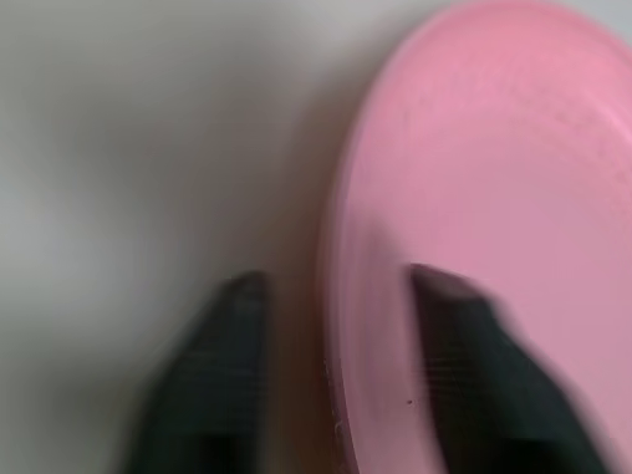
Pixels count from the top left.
From the lens, the spot at (442, 166) is about 14.1 centimeters away.
The z-distance from the camera to the spot at (480, 325) is 7.5 centimeters.
Looking at the spot at (320, 61) and the spot at (118, 329), the one further back is the spot at (320, 61).
The range from the camera to the spot at (103, 299) is 8.8 centimeters.
The distance from the spot at (103, 299) to the spot at (480, 325) is 6.5 centimeters.
From where the picture was taken, the spot at (220, 227) is about 10.3 centimeters away.
